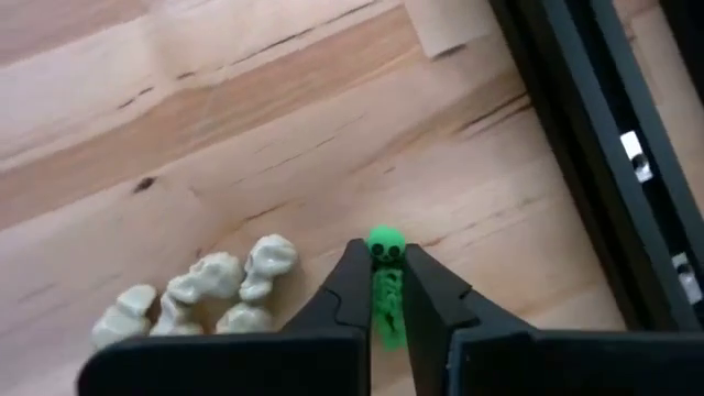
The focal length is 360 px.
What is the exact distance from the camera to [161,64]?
9.1cm

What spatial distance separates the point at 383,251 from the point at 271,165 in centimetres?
3.8

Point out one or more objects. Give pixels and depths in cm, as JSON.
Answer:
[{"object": "green skeleton trinket", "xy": [383, 274], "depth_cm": 8.4}]

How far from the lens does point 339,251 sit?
3.77 inches

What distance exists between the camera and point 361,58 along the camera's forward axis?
95 mm

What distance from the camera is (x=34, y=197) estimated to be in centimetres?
8.9

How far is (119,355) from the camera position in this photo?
35 millimetres

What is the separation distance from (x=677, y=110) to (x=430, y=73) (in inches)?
2.85

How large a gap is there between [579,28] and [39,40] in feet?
0.45

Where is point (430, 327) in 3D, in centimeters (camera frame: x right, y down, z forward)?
(1.4, 2.5, 6.8)

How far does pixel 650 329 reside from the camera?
3.81 inches

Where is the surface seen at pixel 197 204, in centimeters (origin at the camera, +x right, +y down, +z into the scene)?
(-4.2, 0.2, 9.2)

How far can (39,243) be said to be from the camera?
0.292 feet

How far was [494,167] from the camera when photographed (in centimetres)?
9.9
